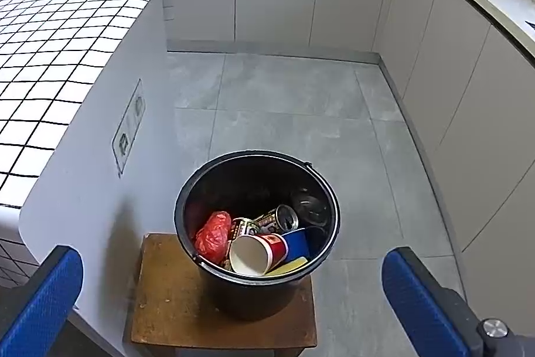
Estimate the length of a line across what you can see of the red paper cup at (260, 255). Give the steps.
Actual size ≈ 9.0 cm
Edges: (229, 257), (286, 254)
Size in the image = sqrt((286 - 229)^2 + (257 - 254)^2) = 57 px
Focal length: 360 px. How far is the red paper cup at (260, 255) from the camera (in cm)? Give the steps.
Depth = focal length * actual size / size in the image = 360 * 9.0 / 57 = 56.8 cm
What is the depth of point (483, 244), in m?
0.936
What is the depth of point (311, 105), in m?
1.765
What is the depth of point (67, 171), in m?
0.371
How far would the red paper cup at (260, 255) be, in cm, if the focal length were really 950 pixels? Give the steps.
Depth = focal length * actual size / size in the image = 950 * 9.0 / 57 = 150.0 cm
